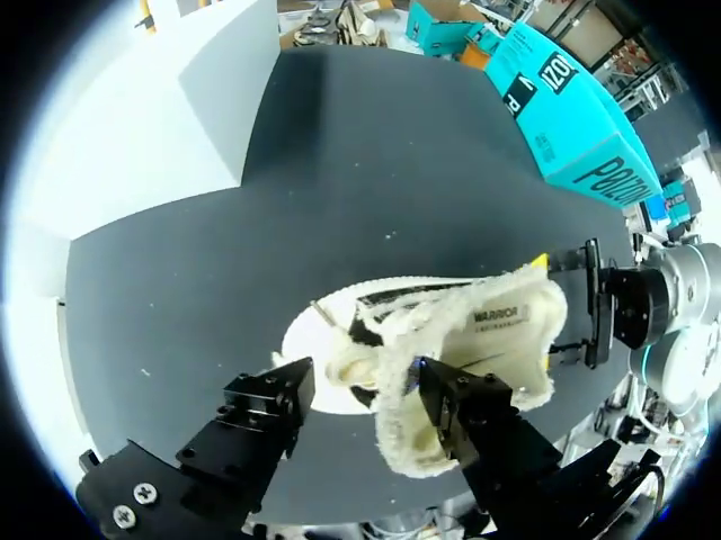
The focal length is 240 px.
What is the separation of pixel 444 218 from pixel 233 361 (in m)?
0.242

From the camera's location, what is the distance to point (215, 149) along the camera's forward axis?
14.1cm

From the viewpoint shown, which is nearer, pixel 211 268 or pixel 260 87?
pixel 211 268

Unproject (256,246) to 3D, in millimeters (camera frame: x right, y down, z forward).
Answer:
(-97, -26, 193)

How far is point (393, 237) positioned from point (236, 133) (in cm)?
18.8

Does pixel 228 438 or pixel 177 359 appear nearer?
pixel 228 438

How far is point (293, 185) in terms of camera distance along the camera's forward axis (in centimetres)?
20.8

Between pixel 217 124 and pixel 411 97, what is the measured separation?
0.249m

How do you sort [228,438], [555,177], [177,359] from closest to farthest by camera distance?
1. [228,438]
2. [177,359]
3. [555,177]

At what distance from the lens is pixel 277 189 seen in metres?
0.205

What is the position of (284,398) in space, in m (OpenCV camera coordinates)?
(-0.030, 0.044, 0.074)

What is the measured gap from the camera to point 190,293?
175 mm

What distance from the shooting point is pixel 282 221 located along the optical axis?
0.660 feet

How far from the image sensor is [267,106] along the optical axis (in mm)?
218

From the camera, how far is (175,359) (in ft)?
0.529

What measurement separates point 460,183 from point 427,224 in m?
0.072

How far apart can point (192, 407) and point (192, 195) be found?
0.691 feet

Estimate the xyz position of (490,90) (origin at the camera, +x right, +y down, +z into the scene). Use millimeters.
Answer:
(231, -347, 297)

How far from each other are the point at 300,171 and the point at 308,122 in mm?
72

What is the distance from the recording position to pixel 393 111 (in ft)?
0.800

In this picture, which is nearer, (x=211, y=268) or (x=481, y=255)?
(x=211, y=268)

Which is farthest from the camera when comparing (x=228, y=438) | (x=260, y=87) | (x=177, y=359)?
(x=260, y=87)

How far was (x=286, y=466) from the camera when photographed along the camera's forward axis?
0.164m
